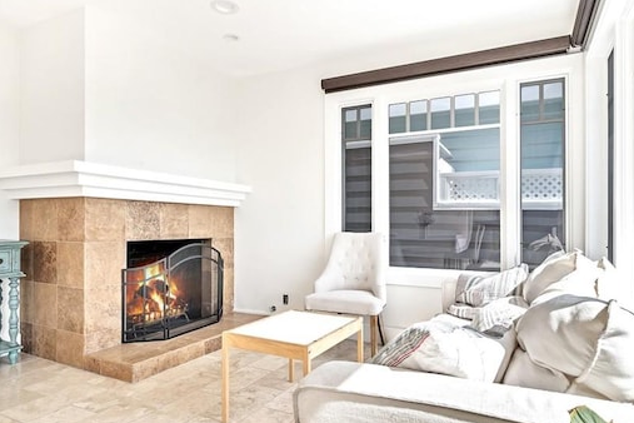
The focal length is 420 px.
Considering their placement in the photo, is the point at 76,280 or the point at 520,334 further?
the point at 76,280

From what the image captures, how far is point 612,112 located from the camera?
2.94 m

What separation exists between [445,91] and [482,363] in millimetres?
3013

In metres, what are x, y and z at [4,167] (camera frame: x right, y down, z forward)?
(-2.49, -0.35, 3.37)

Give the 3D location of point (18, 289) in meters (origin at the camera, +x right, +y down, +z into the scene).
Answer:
(-2.28, 0.60, 3.20)

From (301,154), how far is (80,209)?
2.06 meters

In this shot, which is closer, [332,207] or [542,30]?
[542,30]

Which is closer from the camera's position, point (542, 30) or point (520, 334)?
point (520, 334)

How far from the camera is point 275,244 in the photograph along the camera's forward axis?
441 cm

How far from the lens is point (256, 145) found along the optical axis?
4.56m

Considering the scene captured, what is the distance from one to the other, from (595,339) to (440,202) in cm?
282

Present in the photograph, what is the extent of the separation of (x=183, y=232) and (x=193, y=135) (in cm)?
97

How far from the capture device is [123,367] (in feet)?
9.20

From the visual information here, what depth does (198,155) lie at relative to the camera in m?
4.23

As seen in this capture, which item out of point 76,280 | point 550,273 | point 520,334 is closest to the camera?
point 520,334

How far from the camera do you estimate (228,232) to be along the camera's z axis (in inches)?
179

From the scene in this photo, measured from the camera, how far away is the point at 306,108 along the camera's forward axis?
428 centimetres

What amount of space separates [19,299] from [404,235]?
3.25 m

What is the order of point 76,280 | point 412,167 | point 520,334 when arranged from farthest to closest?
1. point 412,167
2. point 76,280
3. point 520,334

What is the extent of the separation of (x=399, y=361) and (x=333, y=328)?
118cm

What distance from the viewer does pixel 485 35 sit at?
140 inches

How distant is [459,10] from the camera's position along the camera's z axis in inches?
126

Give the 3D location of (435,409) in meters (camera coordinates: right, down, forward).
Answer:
(0.29, 0.48, 1.00)
